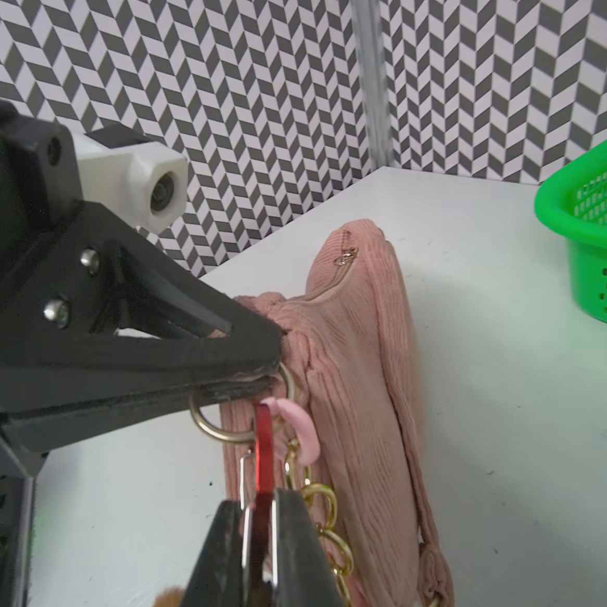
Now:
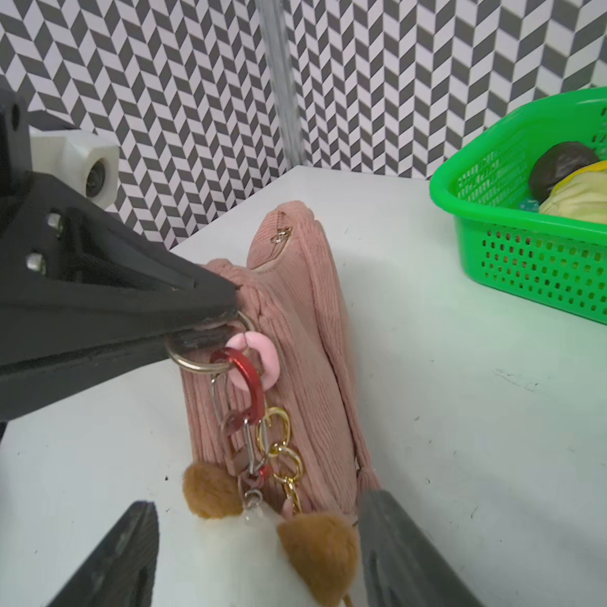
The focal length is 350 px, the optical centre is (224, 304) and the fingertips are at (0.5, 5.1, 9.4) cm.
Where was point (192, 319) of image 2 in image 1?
[221, 373]
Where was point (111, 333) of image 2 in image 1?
[129, 386]
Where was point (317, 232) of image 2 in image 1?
[388, 256]
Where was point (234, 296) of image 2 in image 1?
[279, 344]
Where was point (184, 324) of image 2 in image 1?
[212, 377]
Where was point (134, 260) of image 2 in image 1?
[173, 296]
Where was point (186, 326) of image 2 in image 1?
[214, 379]
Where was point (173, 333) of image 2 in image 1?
[200, 386]
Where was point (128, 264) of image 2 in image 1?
[168, 299]
